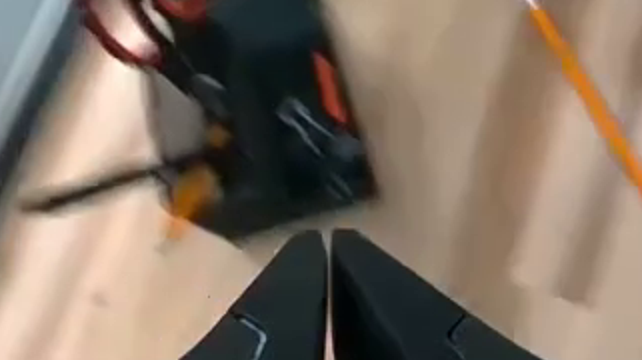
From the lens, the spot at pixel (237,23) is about 46.7 centimetres away.
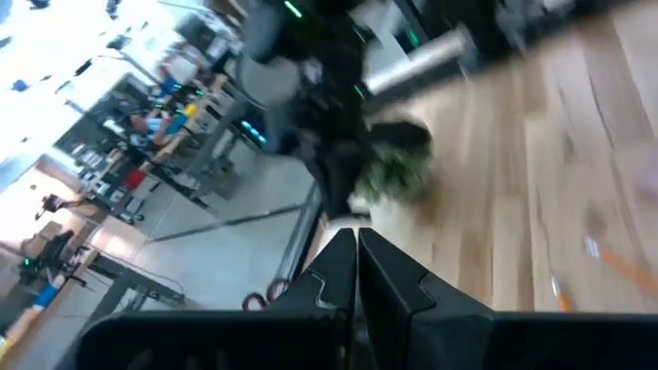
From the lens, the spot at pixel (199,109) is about 340.2 centimetres away.
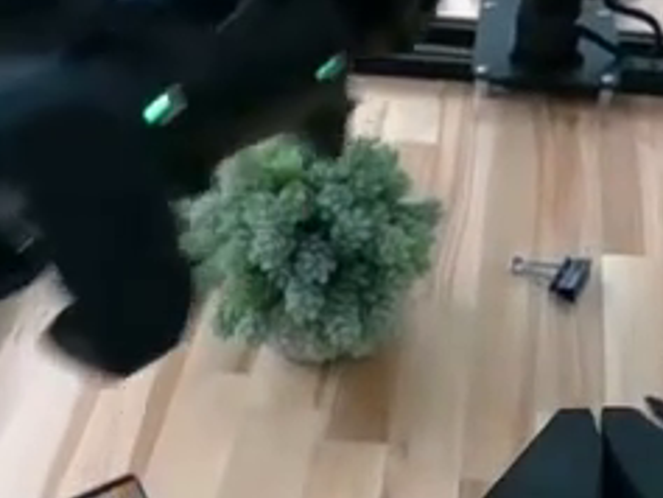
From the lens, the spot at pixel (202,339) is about 60.9 centimetres away.
